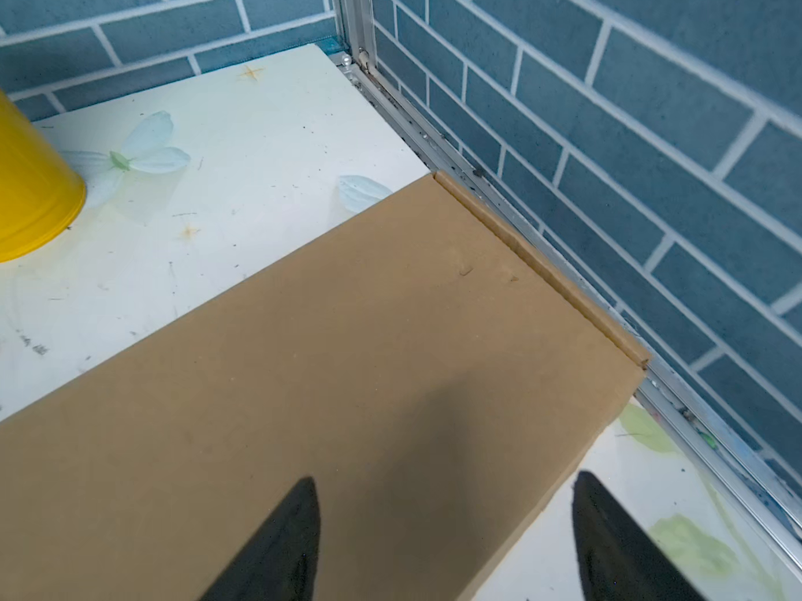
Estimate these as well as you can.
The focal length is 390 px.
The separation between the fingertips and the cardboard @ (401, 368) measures 8.7 centimeters.
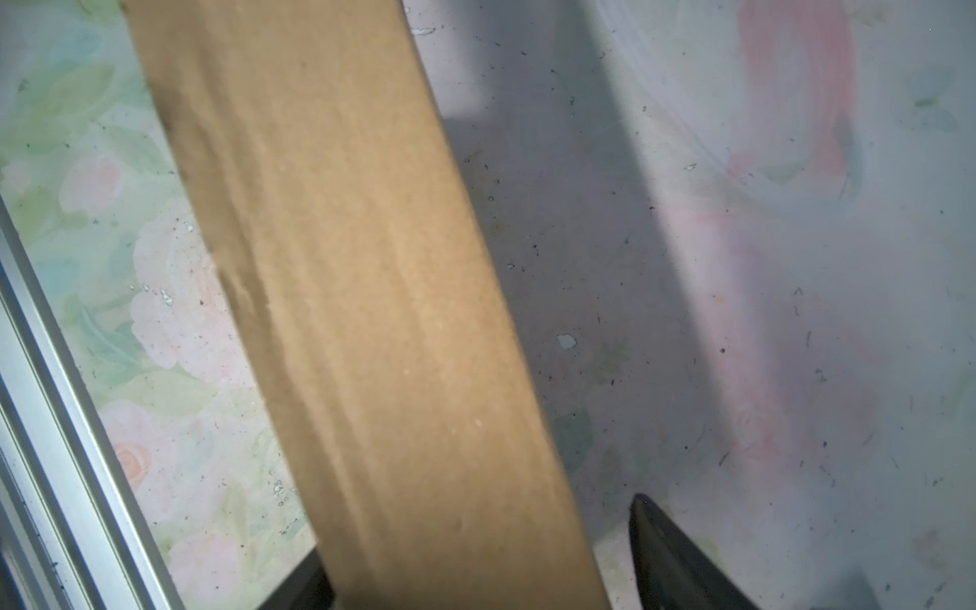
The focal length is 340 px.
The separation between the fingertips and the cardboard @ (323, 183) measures 8.7 centimeters.
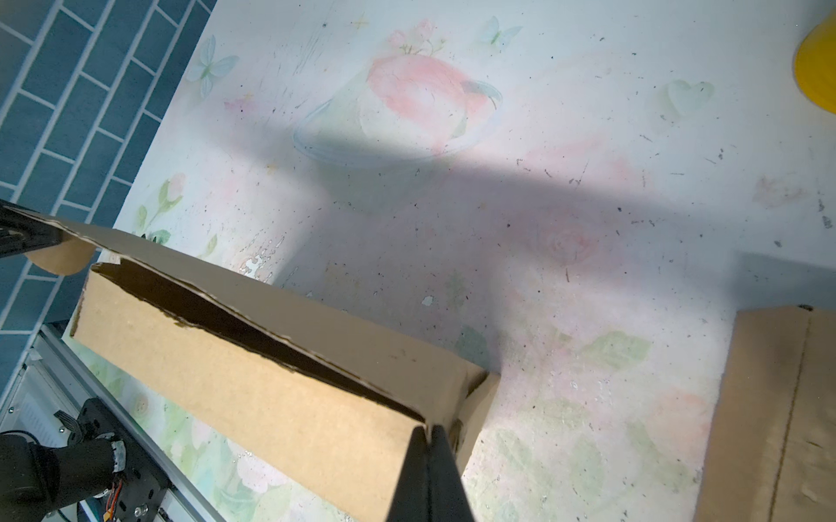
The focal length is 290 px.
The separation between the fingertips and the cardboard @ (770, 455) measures 21.7 centimeters.
